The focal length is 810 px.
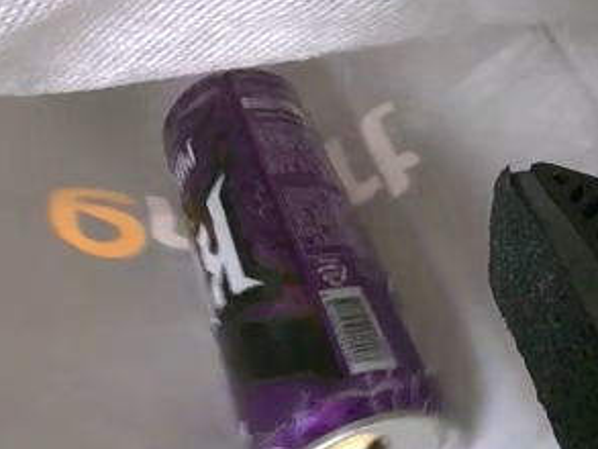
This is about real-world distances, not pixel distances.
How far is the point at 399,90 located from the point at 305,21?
0.219 metres

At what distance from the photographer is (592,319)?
0.272 feet

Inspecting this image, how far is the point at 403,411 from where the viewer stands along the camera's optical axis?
0.212 meters

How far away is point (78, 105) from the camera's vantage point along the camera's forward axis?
0.325m

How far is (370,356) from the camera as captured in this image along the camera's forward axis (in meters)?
0.217

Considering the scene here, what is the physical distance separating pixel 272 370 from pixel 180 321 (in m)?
0.057

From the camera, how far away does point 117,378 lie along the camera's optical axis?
246mm

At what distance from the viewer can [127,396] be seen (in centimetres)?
24.1

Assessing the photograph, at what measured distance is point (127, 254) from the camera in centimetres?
28.7

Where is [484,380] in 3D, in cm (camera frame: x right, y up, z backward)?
(5.6, -4.6, -24.8)

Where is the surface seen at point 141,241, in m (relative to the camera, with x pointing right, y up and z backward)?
(-0.057, -0.006, -0.293)

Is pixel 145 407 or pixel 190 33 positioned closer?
pixel 190 33

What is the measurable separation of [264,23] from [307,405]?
0.431 ft

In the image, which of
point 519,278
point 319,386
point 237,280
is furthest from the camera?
point 237,280

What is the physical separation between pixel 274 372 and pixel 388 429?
0.034 metres

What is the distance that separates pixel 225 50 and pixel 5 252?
192 mm

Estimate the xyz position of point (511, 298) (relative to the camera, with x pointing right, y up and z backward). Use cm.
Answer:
(2.9, -1.0, -11.1)

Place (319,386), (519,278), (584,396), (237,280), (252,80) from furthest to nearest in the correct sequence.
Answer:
(252,80)
(237,280)
(319,386)
(519,278)
(584,396)

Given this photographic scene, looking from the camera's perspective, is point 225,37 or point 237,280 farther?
point 237,280

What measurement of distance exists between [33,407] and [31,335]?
2.8 cm

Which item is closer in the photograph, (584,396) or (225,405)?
(584,396)

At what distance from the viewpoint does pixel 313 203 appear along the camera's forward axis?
0.253m

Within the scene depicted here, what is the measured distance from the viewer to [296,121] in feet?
0.919
